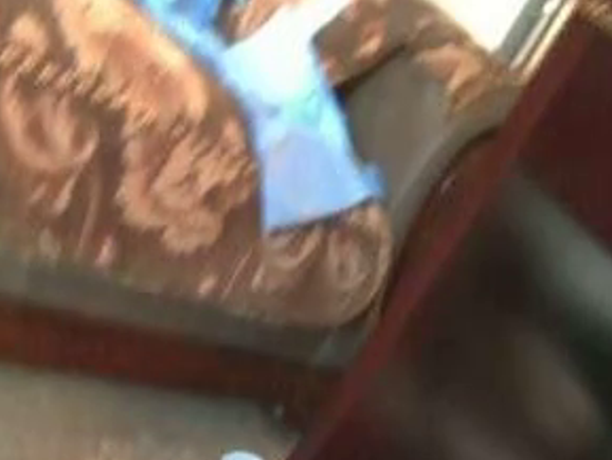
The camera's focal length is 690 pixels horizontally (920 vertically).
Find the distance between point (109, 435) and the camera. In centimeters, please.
About 111 cm
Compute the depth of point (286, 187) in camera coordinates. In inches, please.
About 42 in
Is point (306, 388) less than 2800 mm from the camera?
Yes
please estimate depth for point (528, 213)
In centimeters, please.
About 76 cm
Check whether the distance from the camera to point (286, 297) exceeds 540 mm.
Yes
